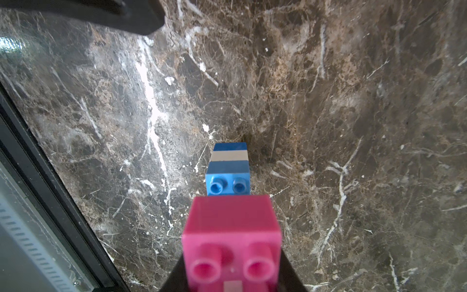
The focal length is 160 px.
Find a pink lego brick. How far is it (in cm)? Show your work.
Location: (231, 236)
Opposite edges: (182, 243), (280, 243)
Apparent size = 280 - 182 = 98 px
Physical size ≈ 3.5 cm
Depth = focal length × physical size / apparent size = 160 × 3.5 / 98 = 5.7 cm
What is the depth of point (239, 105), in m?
0.193
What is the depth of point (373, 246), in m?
0.272
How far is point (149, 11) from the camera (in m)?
0.069
